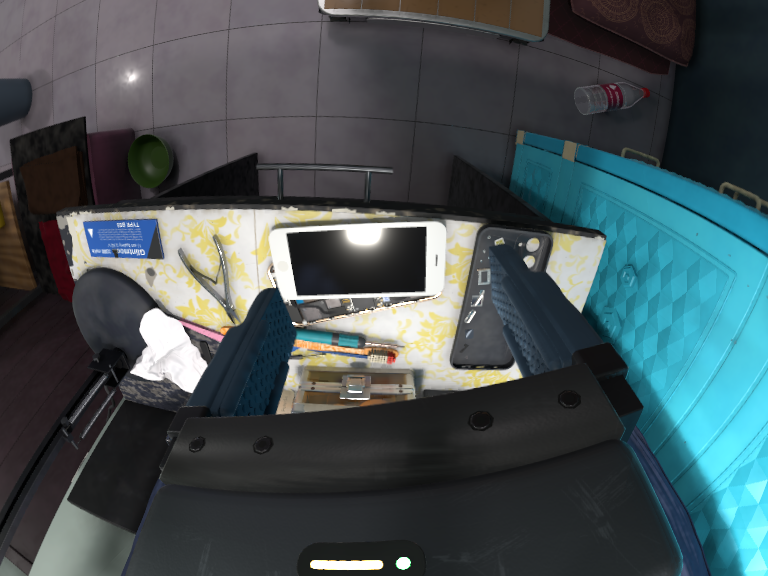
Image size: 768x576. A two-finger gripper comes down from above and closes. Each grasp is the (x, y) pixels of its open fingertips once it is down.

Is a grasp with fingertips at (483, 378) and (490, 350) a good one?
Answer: Yes

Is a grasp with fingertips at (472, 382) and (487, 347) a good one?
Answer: Yes

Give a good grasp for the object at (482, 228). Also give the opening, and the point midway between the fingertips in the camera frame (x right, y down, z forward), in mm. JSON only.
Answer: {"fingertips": [[450, 302], [475, 303]], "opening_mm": 25, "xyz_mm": [76, 14, 321]}

